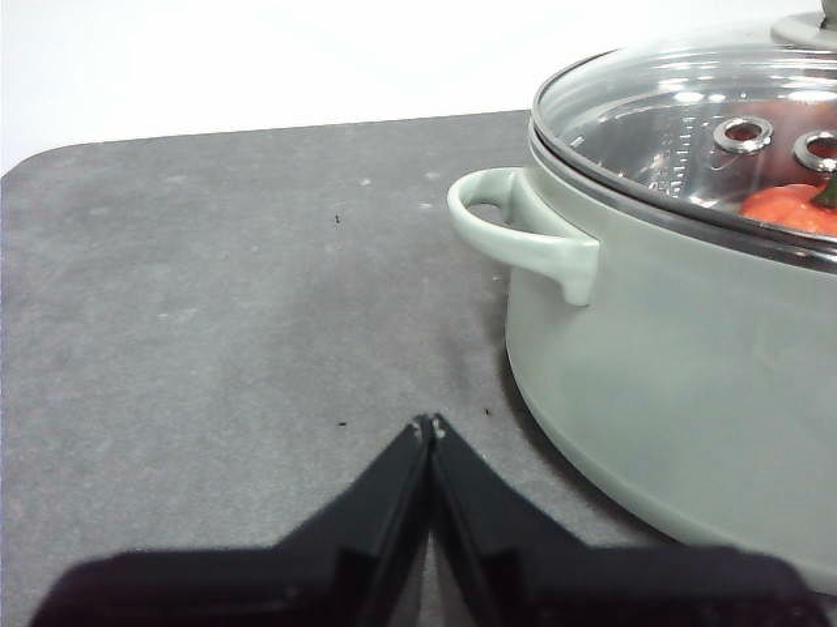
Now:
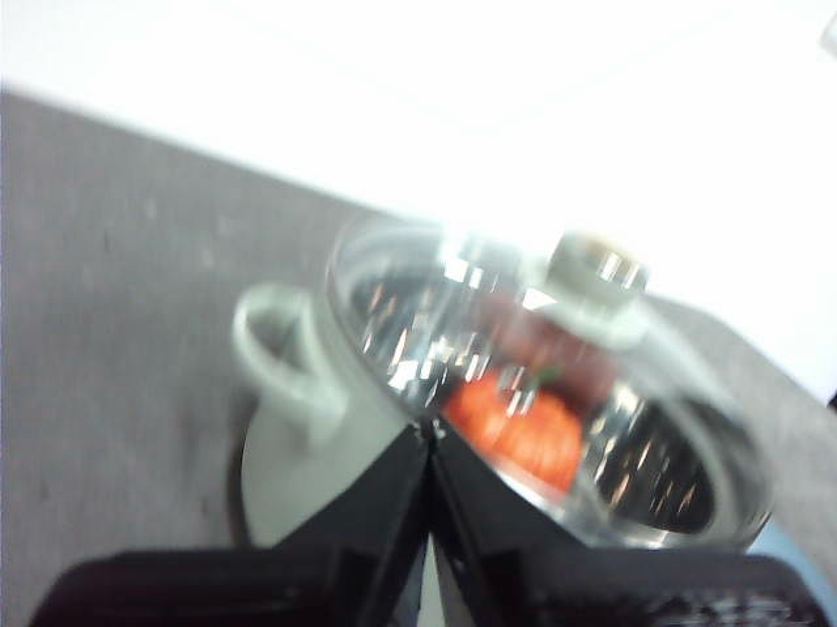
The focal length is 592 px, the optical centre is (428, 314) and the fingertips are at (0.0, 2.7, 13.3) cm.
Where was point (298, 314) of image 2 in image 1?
[514, 180]
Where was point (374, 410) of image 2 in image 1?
[639, 238]
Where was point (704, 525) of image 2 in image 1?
out of view
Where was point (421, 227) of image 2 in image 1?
[618, 51]
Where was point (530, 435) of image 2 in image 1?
out of view
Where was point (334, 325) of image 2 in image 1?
[557, 168]
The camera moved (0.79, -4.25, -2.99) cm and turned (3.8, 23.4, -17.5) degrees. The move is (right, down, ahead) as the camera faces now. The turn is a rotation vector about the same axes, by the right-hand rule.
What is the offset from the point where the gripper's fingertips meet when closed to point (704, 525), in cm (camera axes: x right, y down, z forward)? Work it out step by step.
Same point in image 1: out of view, so can't triangulate
Depth ~ 27.6 cm
Right of the camera ~ 12.7 cm
Down from the camera ~ 9.8 cm
Offset = (right, down, depth) - fingertips = (12.7, 9.8, 27.6) - (0.0, 2.7, 13.3) = (12.7, 7.1, 14.3) cm
Between the fingers? no
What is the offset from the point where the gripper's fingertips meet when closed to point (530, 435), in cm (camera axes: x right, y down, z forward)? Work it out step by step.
Same point in image 1: out of view, so can't triangulate
Depth ~ 31.5 cm
Right of the camera = (x - centre x) * depth / focal length = (530 - 428) * 31.5 / 592 = 5.4 cm
Down from the camera = (y - centre y) * depth / focal length = (435 - 314) * 31.5 / 592 = 6.4 cm
Offset = (right, down, depth) - fingertips = (5.4, 6.4, 31.5) - (0.0, 2.7, 13.3) = (5.4, 3.7, 18.2) cm
Between the fingers? no
